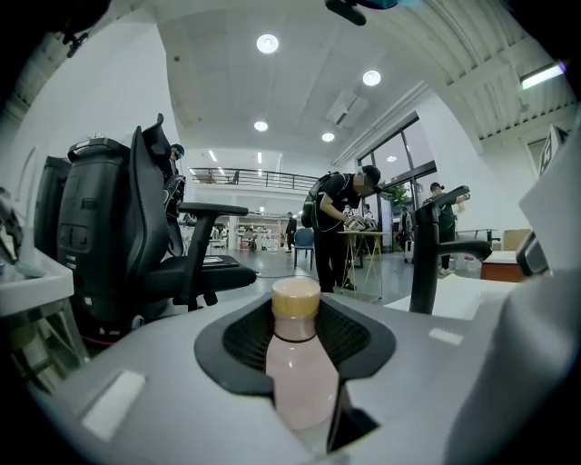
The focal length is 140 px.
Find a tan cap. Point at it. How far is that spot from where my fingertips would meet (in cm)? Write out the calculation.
Where the fingertips would meet: at (301, 292), depth ~ 11.0 cm
Tan cap: at (295, 296), depth ~ 7.7 cm
Ahead = object depth - fingertip depth = 7.7 - 11.0 = -3.3 cm
Right of the fingertips ~ -0.6 cm
Down from the fingertips ~ -1.3 cm
Total distance = sqrt(ahead**2 + right**2 + down**2) = sqrt((-3.3)**2 + (-0.6)**2 + (-1.3)**2) = 3.6 cm
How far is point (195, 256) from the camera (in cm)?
37.5
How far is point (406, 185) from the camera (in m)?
3.76
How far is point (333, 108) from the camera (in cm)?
378.4
